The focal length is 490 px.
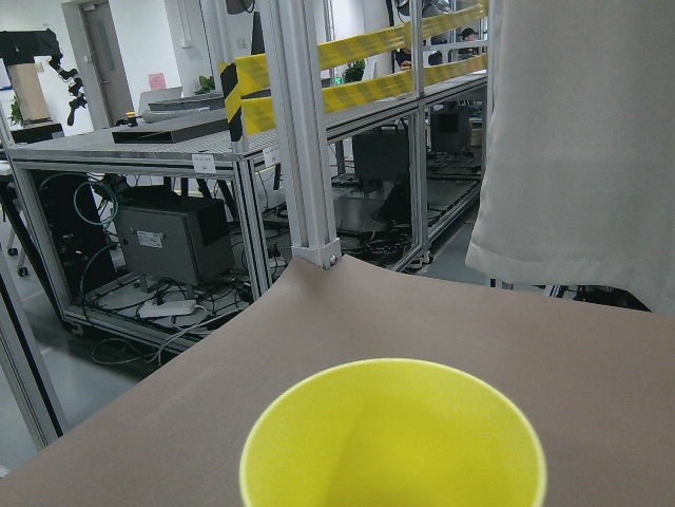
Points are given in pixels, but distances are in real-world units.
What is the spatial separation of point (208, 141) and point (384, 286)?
1245 millimetres

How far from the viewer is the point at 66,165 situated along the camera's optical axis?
1.648 meters

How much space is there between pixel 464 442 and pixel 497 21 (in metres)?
0.836

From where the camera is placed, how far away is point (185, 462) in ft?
0.827

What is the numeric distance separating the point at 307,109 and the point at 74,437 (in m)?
0.270

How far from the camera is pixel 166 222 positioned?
189.5cm

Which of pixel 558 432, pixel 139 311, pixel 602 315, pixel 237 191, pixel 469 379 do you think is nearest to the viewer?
pixel 469 379

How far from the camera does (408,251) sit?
7.787 feet

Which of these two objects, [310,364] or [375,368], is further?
[310,364]

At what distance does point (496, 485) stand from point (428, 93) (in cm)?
229.4

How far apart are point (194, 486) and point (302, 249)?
0.228m

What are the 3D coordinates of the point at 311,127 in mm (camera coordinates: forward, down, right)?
(386, -101, -20)

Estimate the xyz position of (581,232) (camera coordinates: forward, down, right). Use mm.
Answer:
(902, -42, 450)

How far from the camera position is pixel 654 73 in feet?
2.506

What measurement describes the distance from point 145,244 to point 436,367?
2019 millimetres

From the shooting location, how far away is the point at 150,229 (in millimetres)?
1960

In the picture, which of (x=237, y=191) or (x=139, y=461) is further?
(x=237, y=191)

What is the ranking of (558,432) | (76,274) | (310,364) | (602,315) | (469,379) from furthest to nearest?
(76,274)
(602,315)
(310,364)
(558,432)
(469,379)

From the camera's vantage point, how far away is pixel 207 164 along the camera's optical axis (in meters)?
1.313

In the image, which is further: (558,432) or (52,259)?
(52,259)

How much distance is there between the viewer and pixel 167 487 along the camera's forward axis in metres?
0.237

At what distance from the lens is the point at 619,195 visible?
849mm

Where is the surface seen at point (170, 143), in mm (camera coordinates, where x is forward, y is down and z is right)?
(1544, -354, -527)
